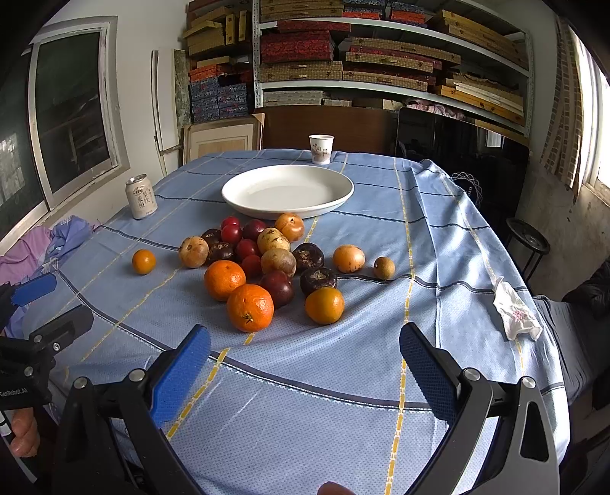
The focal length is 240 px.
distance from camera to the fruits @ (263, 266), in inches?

10.6 inches.

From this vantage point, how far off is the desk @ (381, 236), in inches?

14.3 inches.

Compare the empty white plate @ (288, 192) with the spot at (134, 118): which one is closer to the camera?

The empty white plate @ (288, 192).

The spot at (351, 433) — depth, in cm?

14.2 centimetres.

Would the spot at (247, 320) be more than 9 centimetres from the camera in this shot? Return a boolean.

True

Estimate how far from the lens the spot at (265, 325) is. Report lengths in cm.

21.1 centimetres.

